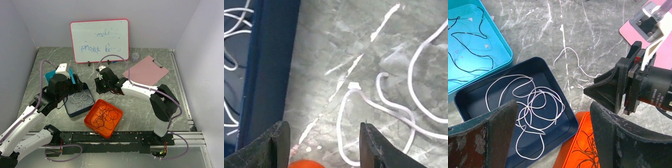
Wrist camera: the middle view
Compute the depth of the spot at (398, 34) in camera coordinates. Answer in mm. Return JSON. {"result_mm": 210}
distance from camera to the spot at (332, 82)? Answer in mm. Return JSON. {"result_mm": 225}
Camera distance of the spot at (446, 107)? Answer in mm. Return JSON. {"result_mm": 206}
